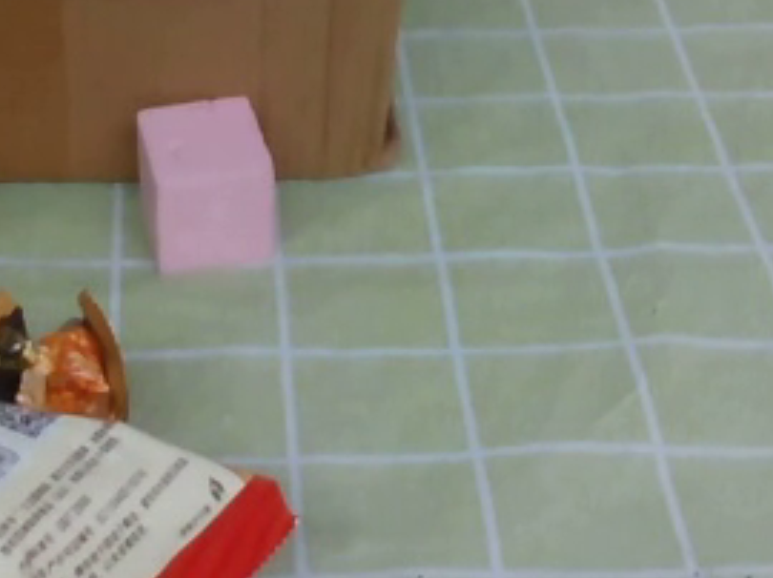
<question>What is the depth value of the pink cube near (204, 161)?</question>
<answer>51.2 cm</answer>
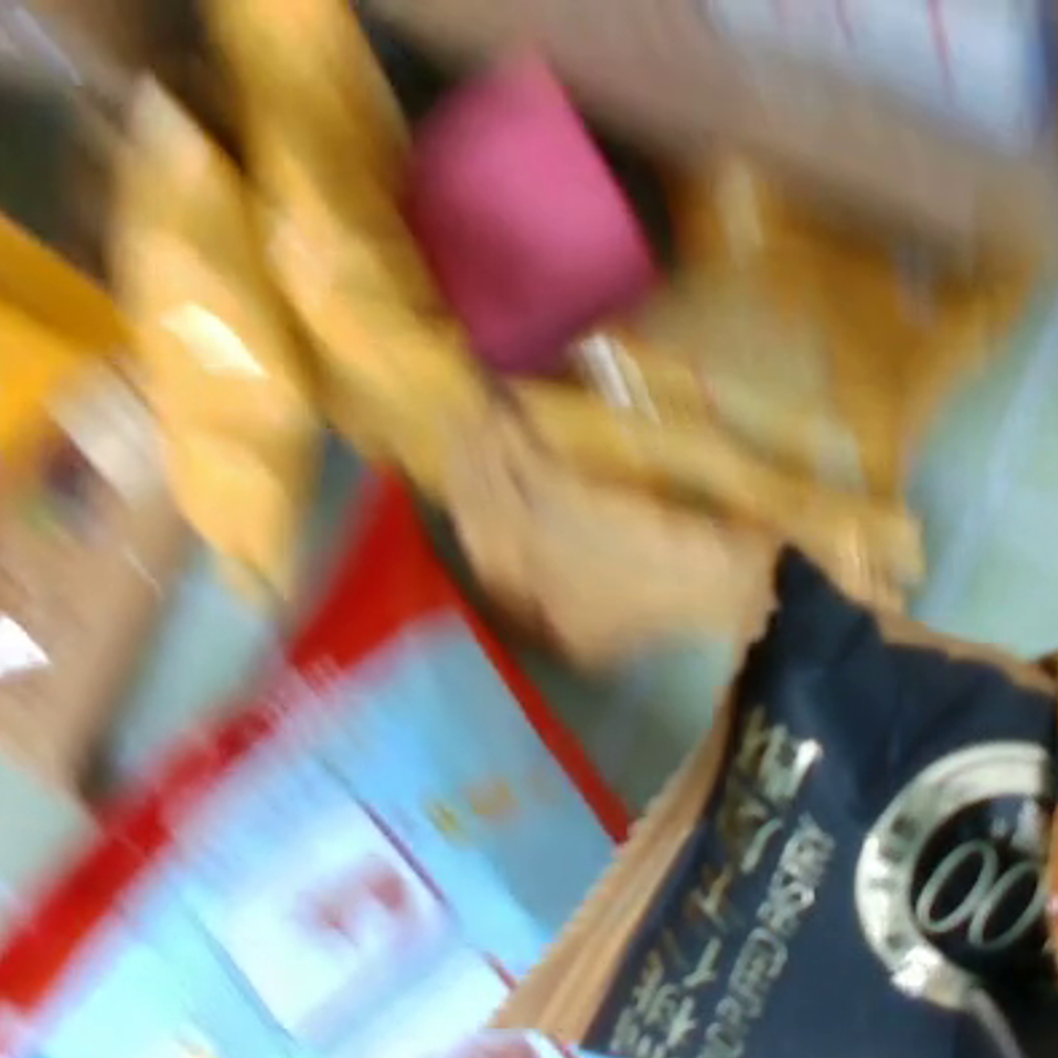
<question>What is the depth value of the pink cube near (526, 226)?</question>
<answer>30.8 cm</answer>
